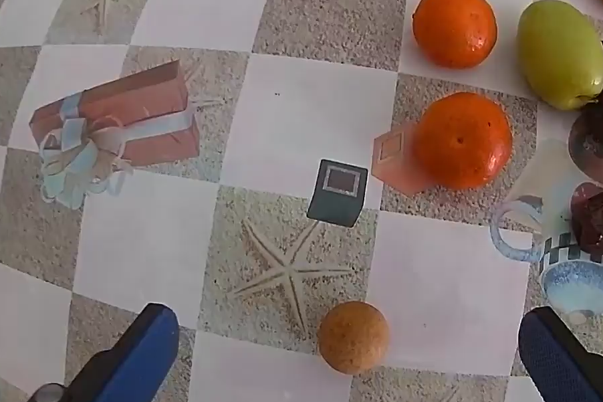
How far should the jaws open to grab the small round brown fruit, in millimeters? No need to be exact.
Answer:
26 millimetres
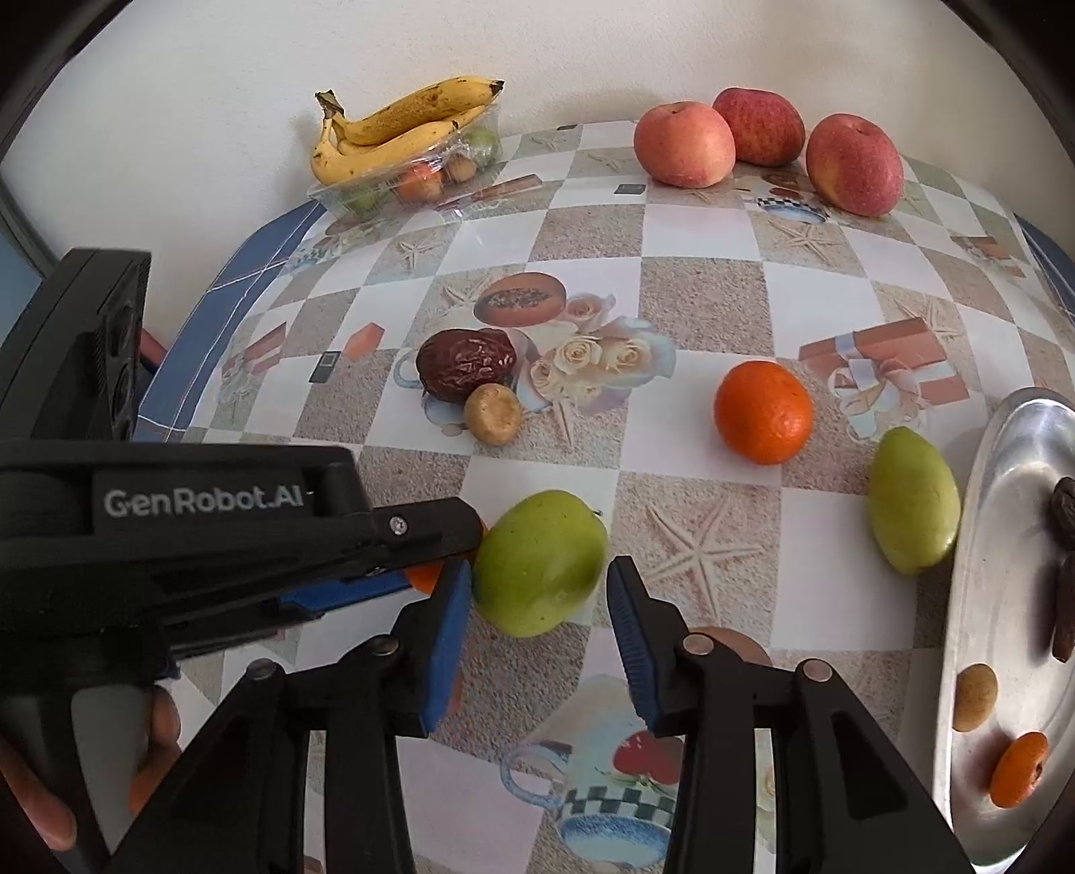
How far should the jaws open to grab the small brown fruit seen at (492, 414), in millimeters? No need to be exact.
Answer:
25 millimetres
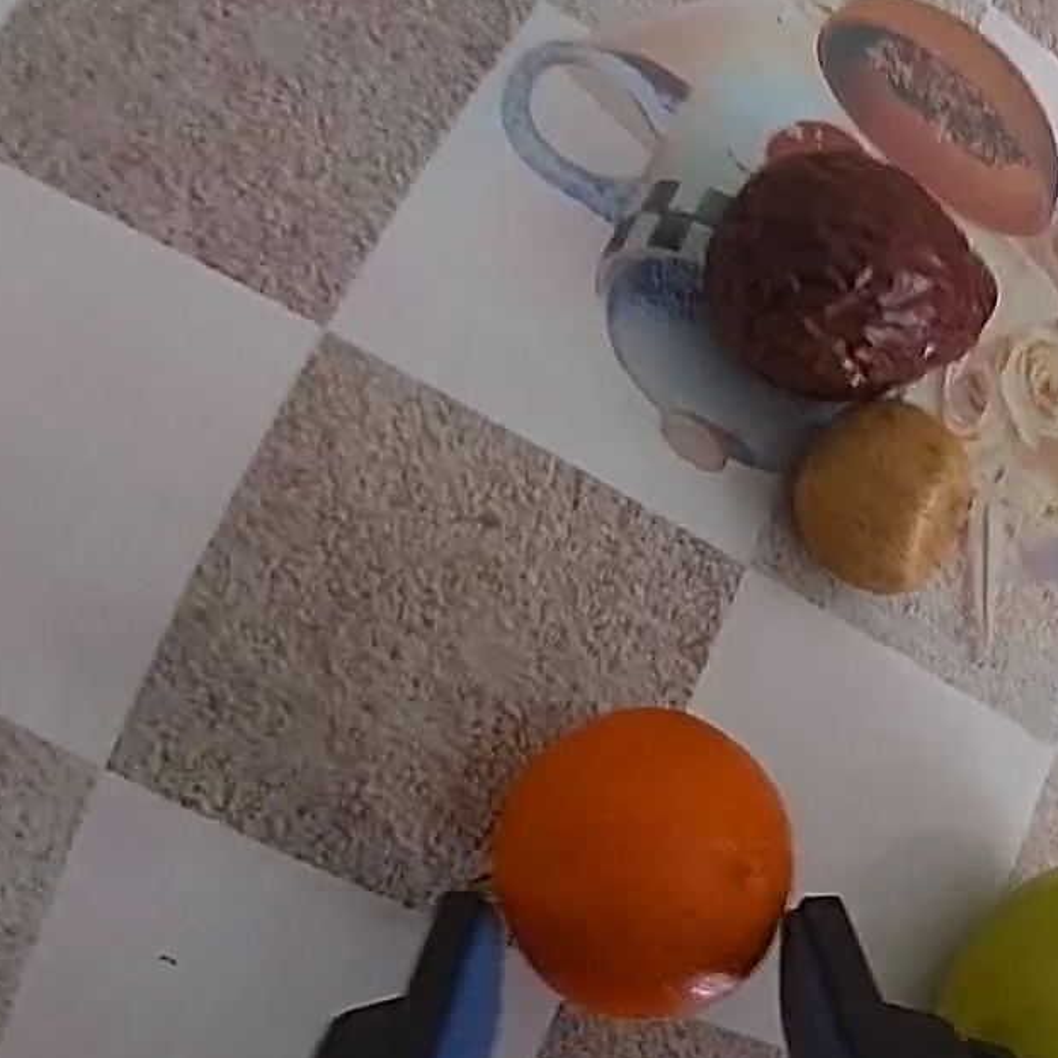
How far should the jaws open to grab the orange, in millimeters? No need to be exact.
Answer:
35 millimetres
